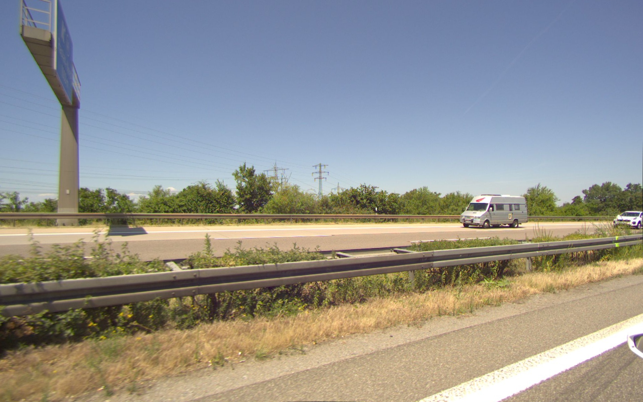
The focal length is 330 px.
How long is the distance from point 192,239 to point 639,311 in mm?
12717

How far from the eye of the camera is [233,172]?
28135 mm

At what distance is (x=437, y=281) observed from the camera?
6253 mm

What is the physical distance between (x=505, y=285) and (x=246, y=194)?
22.4m

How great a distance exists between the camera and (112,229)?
15767 mm

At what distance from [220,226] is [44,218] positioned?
39.2 feet

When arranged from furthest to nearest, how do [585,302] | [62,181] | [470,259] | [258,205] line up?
[258,205] > [62,181] > [470,259] > [585,302]

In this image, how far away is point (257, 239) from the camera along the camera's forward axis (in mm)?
13370

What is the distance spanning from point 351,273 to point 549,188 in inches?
2307

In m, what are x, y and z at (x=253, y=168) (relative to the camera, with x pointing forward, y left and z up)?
(27.85, 5.97, 2.82)

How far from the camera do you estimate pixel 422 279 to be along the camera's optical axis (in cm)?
614

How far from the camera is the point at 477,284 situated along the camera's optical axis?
6.07m

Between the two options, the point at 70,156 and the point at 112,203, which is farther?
the point at 112,203

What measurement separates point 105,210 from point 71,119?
5.98 metres

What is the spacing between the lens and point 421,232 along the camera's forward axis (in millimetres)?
18472

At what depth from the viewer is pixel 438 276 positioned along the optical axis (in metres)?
6.45

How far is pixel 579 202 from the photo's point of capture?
5569 centimetres

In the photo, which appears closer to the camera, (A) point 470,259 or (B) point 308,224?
(A) point 470,259

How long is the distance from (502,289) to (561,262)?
4114mm

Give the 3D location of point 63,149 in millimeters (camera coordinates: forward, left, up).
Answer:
(18500, 14611, 2929)

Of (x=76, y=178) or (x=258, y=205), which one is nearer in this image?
(x=76, y=178)

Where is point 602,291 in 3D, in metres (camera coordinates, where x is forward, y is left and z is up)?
(5.98, -5.05, -1.54)

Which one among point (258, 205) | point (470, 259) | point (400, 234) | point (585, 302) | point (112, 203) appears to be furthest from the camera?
point (258, 205)
